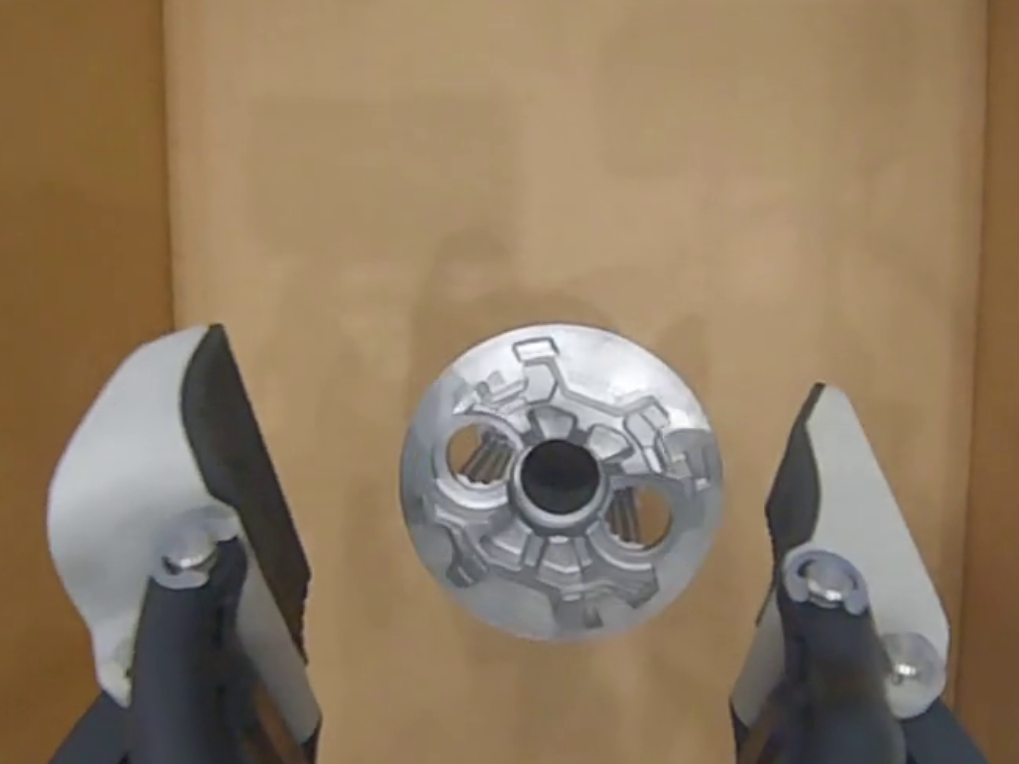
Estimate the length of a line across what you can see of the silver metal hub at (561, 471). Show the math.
True size ≈ 5.8 cm
Endpoints: (561, 325), (561, 639)
Size in the image = 639 - 325 = 314 px
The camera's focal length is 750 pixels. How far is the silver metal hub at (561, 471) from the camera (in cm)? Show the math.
Depth = focal length × true size / size in the image = 750 × 5.8 / 314 = 13.9 cm
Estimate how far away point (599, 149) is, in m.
0.176
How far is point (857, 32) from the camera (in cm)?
16.4
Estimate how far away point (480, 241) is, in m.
0.183
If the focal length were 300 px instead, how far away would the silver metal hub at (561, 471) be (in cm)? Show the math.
Depth = focal length × true size / size in the image = 300 × 5.8 / 314 = 5.5 cm
